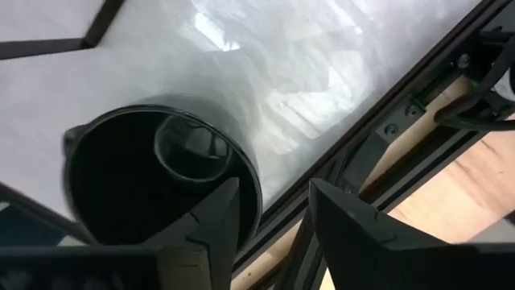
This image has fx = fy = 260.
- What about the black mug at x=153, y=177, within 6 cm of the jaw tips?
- no
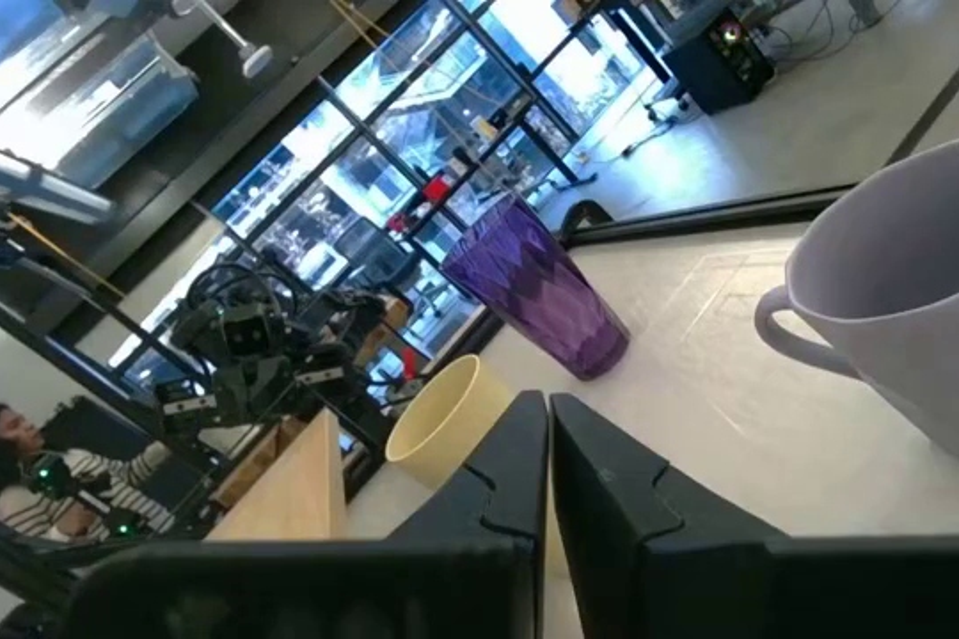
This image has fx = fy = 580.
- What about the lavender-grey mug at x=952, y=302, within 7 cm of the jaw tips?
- no
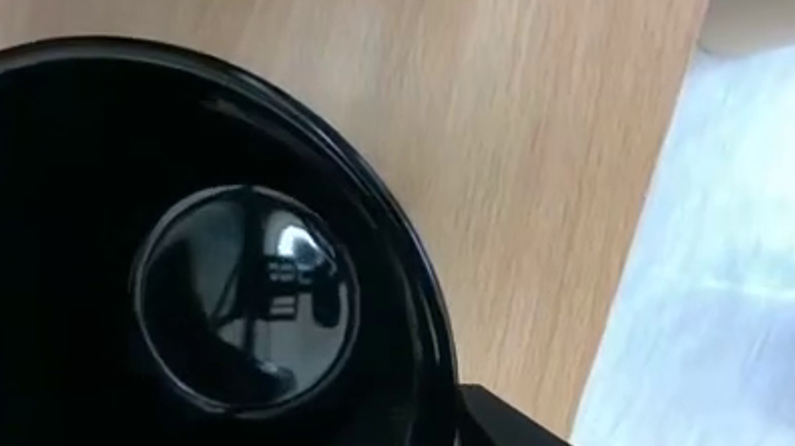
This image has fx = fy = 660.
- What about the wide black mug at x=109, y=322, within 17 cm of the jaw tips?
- yes
